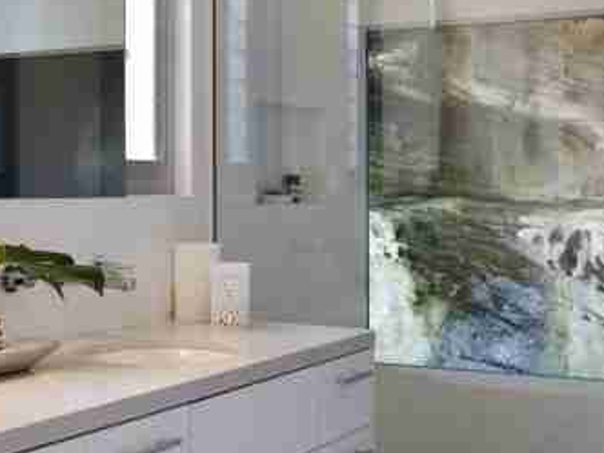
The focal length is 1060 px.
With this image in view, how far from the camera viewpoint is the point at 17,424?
59.8 inches

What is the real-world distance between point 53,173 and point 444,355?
46.0 inches

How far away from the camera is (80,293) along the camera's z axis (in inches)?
99.5

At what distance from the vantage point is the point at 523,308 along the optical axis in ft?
9.20

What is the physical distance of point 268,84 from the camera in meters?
3.04

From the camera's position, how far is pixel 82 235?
254 cm

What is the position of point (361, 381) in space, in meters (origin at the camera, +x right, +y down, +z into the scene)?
(0.14, 0.37, 2.57)

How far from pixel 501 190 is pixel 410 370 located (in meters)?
0.55

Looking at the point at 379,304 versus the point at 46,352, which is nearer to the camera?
the point at 46,352

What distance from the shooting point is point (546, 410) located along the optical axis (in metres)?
2.84

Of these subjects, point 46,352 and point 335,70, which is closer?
point 46,352

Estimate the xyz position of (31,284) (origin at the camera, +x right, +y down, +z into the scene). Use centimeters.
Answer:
(-59, 13, 233)

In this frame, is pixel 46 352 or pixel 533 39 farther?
pixel 533 39

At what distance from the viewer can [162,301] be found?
2842mm

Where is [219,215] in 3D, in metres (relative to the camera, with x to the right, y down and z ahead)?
(-0.24, -0.03, 3.04)

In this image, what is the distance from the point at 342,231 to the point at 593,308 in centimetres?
70

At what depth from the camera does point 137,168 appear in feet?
9.41

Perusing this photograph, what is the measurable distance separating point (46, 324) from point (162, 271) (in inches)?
19.3

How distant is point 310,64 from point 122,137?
62 cm

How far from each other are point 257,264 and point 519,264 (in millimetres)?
721

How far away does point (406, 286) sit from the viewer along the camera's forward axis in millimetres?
2918
